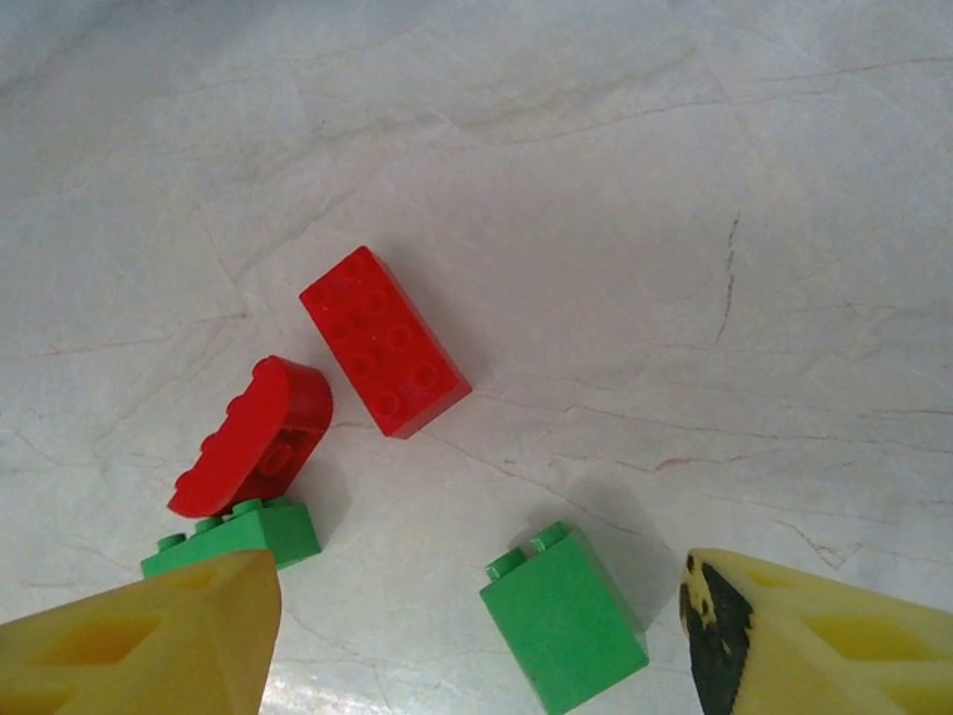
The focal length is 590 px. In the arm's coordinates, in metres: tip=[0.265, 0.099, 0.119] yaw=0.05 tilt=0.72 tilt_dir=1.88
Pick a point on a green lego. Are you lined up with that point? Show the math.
Green lego: pixel (566, 626)
Going straight down, the gripper lands at: (538, 542)
Error right in the picture ≈ 0.007 m
Error up in the picture ≈ -0.022 m
Picture right, in the arm's axes = (cos(yaw), sin(yaw)) = (cos(0.05), sin(0.05)) = (0.999, 0.050)
Picture up, in the arm's axes = (-sin(yaw), cos(yaw)) = (-0.050, 0.999)
Move = error right * picture right + error up * picture up = 0.007 * (0.999, 0.050) + (-0.022) * (-0.050, 0.999) = (0.008, -0.022) m
New position = tip + move = (0.265, 0.099) + (0.008, -0.022) = (0.273, 0.077) m
Distance to move = sqrt(0.008^2 + (-0.022)^2) = 0.023 m
Lined up (within 0.02 m)? 0.023 >= 0.02, so no
